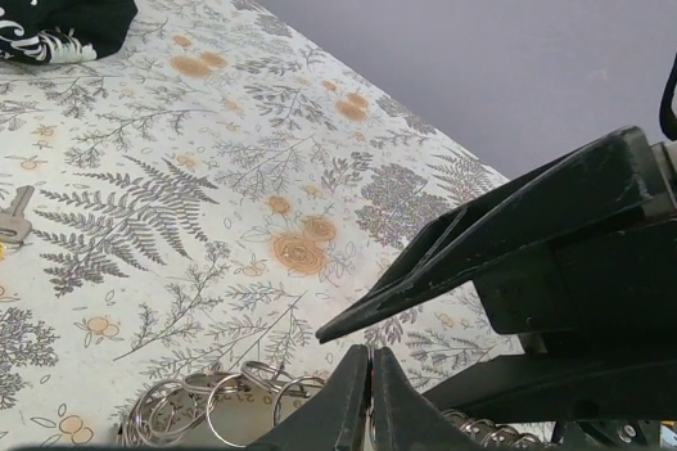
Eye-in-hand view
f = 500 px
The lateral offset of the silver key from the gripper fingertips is 0.213 m left.
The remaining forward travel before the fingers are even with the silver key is 0.135 m.
